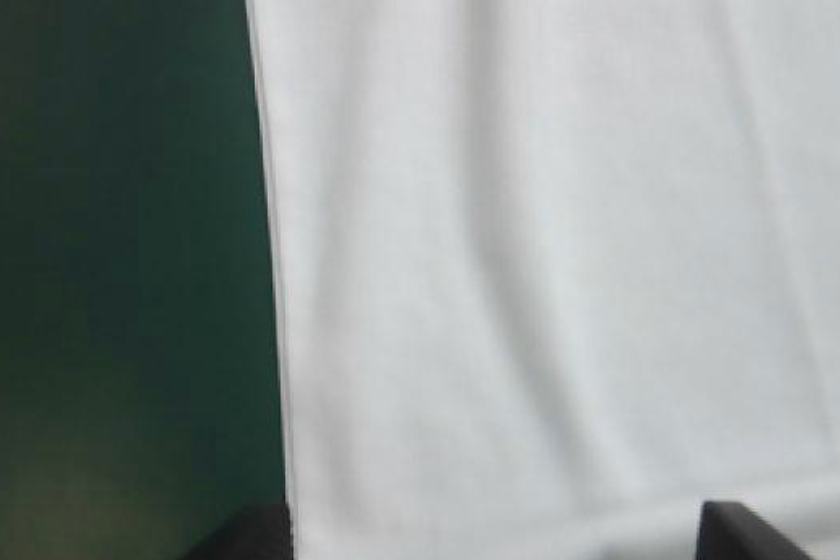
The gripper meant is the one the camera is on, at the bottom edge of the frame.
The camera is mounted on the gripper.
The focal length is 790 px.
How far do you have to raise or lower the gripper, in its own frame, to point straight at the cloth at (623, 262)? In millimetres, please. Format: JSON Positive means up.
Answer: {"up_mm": 13}
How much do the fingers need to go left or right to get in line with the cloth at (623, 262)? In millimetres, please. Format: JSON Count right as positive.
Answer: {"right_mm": 37}
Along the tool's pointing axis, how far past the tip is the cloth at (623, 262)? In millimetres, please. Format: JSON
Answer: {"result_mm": 125}
